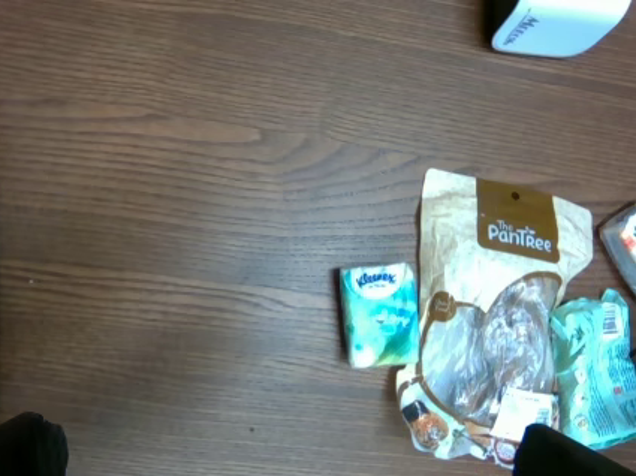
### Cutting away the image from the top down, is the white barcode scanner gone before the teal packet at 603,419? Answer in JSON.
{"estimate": "yes"}

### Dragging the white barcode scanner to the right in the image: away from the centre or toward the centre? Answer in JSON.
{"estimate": "away from the centre"}

